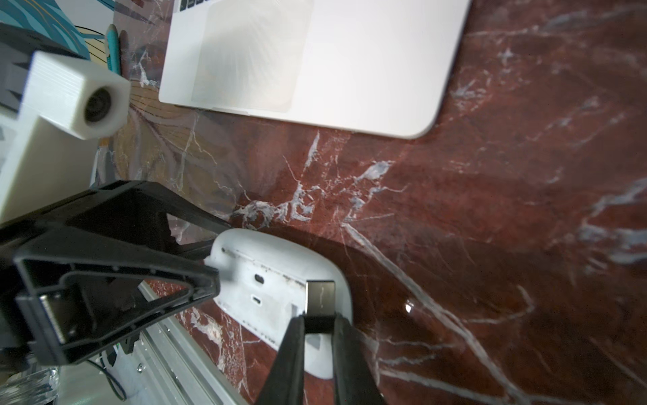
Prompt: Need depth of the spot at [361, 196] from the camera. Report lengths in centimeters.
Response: ~12.3 cm.

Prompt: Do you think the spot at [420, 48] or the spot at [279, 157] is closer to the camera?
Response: The spot at [420, 48].

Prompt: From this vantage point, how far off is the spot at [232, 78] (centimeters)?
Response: ~18.3 cm.

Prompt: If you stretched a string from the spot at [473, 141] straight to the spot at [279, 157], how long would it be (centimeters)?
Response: ~11.4 cm.

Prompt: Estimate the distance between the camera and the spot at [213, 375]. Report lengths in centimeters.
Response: ~19.3 cm.

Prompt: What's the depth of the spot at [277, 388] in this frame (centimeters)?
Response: ~5.8 cm.

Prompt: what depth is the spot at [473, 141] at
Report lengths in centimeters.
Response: ~9.4 cm.

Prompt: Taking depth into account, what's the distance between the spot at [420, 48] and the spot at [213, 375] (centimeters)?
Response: ~25.9 cm.

